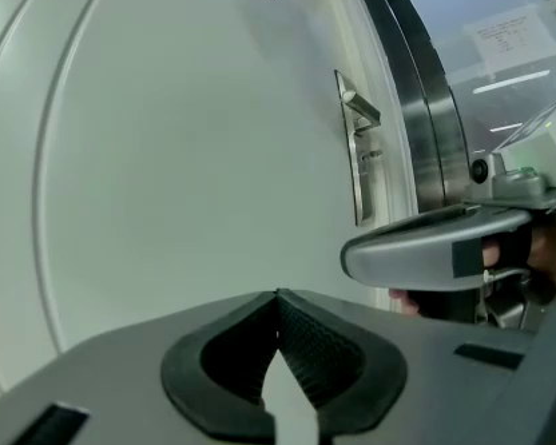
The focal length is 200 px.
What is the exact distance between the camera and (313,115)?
11.35 inches

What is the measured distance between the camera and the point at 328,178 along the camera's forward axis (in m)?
0.307

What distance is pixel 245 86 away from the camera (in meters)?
0.205

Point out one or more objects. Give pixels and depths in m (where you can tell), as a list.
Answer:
- handle (357, 110): 0.266 m
- glass panel (473, 27)
- lock plate (361, 174): 0.362 m

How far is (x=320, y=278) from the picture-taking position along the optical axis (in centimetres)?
29.0

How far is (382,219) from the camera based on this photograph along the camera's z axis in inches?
15.96

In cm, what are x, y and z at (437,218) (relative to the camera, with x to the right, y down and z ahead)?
(7.4, 0.0, 8.1)

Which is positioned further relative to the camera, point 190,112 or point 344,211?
point 344,211

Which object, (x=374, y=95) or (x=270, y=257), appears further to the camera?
(x=374, y=95)

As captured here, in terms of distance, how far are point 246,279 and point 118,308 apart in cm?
12.2

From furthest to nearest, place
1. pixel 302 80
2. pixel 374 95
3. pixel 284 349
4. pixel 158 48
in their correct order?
pixel 374 95
pixel 302 80
pixel 158 48
pixel 284 349

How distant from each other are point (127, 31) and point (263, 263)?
0.933 ft

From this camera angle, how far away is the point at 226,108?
0.190 meters

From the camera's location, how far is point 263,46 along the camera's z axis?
222 mm

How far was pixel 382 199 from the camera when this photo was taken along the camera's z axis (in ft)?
1.315

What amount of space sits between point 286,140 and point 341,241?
0.605 feet

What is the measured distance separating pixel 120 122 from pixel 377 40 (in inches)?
26.67

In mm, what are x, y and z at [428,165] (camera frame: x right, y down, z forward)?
(532, -186, 597)
